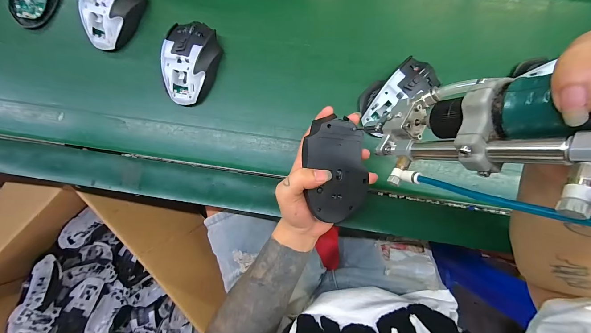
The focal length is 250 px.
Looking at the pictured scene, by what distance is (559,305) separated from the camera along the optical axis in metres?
0.232

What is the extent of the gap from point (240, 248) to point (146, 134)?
226 mm

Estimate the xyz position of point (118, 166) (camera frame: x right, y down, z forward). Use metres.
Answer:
(-0.253, 0.000, 0.359)

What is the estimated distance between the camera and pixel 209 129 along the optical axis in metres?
0.361

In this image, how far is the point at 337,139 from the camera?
0.893 feet

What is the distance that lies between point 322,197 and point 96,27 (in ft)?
1.301

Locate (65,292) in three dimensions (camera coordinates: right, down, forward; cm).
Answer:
(-52.9, 28.9, 57.7)

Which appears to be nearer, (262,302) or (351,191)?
(351,191)

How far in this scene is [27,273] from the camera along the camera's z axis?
1.833ft

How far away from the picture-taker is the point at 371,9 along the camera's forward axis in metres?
0.595

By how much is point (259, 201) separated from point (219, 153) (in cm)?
9.4

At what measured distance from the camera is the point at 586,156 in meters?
0.101

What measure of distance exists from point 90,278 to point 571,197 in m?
0.801

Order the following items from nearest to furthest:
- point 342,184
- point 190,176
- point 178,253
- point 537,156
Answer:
point 537,156 → point 342,184 → point 190,176 → point 178,253

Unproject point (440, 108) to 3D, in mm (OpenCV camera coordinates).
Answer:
(99, -39, 171)

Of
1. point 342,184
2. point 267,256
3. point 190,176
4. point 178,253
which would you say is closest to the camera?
point 342,184

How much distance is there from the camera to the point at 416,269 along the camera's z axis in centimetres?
43.6

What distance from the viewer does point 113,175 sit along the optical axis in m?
0.354

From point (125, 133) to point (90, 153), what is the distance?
64mm

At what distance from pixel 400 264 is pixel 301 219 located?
0.277m

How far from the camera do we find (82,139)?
14.82 inches

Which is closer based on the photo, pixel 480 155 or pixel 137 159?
pixel 480 155

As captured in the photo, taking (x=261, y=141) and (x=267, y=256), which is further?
(x=261, y=141)
